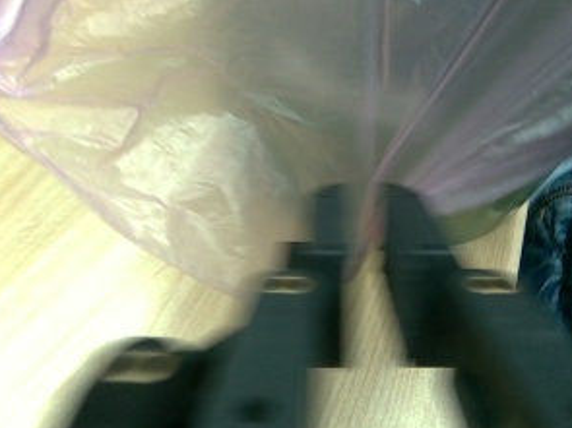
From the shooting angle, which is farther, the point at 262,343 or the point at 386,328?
the point at 386,328

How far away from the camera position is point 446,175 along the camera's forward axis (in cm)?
12.6

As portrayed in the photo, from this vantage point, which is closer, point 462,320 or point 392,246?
point 462,320

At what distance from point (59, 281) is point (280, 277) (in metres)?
0.122

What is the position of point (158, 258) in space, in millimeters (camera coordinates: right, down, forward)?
(-50, 18, 172)

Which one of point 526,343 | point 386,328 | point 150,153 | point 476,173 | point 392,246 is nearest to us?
point 526,343

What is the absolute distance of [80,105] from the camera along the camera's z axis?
7.31 inches

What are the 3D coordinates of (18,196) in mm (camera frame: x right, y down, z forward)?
(-113, -7, 190)

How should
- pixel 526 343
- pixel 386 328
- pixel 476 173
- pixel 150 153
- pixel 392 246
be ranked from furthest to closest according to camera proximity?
pixel 150 153
pixel 386 328
pixel 476 173
pixel 392 246
pixel 526 343

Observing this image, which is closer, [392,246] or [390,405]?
[392,246]

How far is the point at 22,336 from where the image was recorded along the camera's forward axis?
152 millimetres

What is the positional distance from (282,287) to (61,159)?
0.150 m

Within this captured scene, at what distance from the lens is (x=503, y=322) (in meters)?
0.060

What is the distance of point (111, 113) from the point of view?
7.21 inches

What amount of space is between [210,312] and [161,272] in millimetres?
27

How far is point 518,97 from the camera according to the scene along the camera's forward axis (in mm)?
110

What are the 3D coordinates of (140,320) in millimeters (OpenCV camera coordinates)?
(-52, 38, 156)

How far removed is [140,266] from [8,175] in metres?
0.080

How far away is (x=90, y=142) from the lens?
0.601 feet

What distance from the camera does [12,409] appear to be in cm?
13.8

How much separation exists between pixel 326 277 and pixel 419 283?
0.018m

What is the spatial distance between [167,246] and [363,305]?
0.080m

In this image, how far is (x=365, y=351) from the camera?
0.148m
